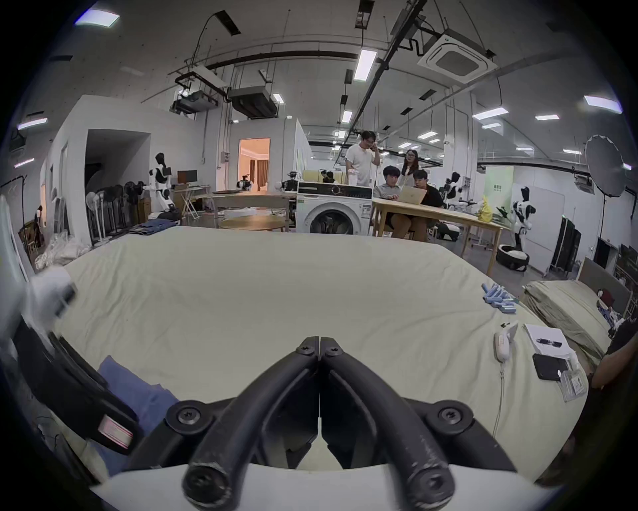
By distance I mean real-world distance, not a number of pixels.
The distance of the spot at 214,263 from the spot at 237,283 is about 0.5 ft.
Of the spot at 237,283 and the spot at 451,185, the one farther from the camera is the spot at 451,185.
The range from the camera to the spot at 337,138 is 24.8 ft.
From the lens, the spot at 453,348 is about 0.9 ft away.
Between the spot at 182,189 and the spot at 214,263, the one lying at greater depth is the spot at 182,189.
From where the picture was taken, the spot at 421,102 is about 18.1 ft away.
